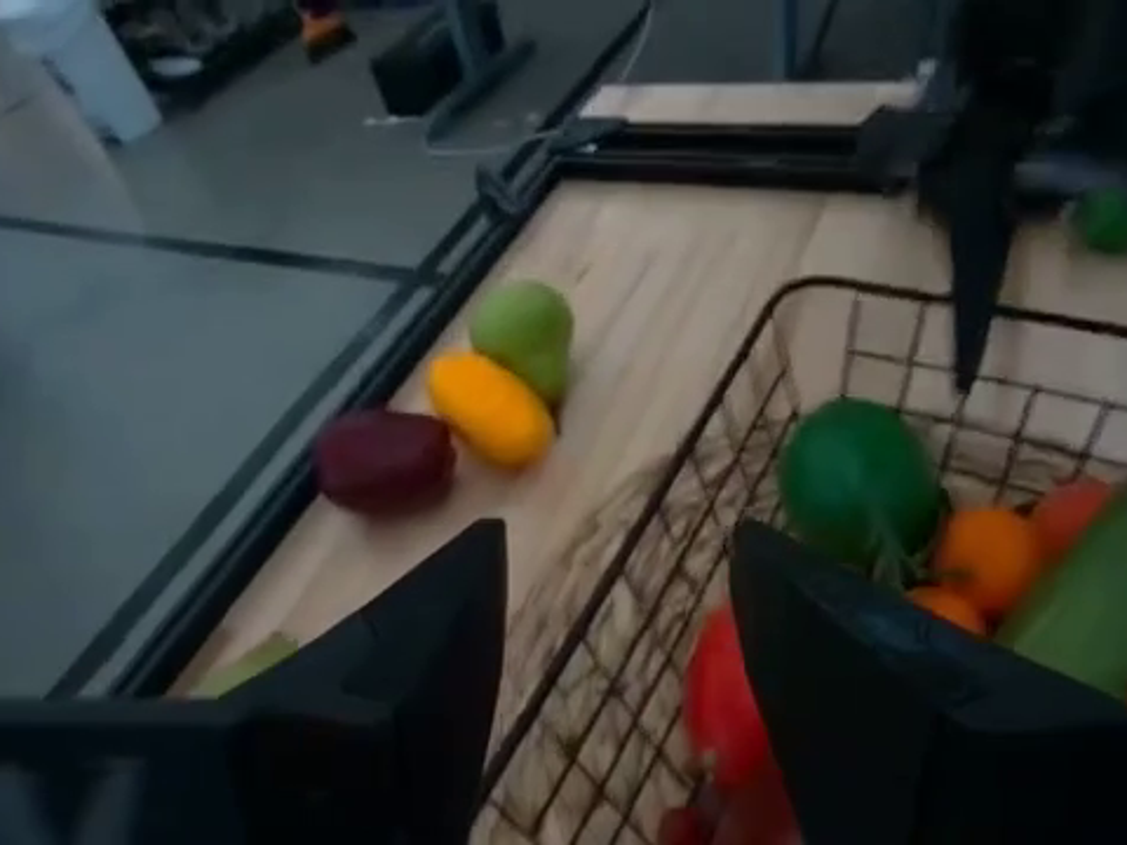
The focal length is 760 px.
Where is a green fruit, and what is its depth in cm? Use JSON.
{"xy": [522, 318], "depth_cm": 49.0}
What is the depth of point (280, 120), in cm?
325.0
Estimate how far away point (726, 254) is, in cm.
59.1
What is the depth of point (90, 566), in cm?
167.5
